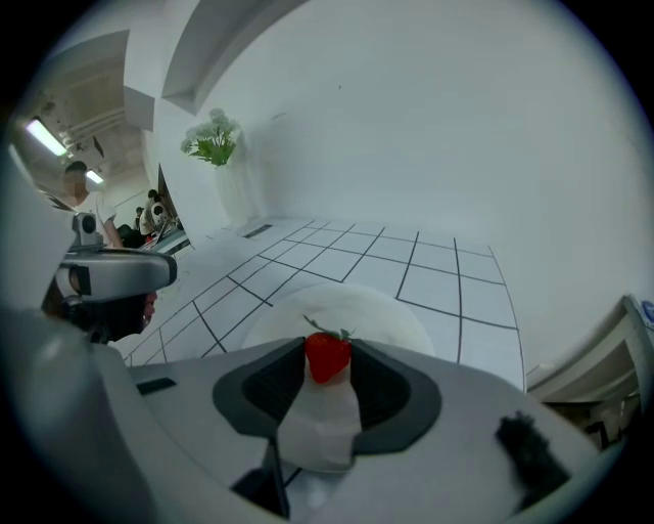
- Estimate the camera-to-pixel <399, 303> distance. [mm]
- around 139 mm
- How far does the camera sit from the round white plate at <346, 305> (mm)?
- around 151 mm
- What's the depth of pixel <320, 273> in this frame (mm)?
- around 207 mm
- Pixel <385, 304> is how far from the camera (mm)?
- around 142 mm
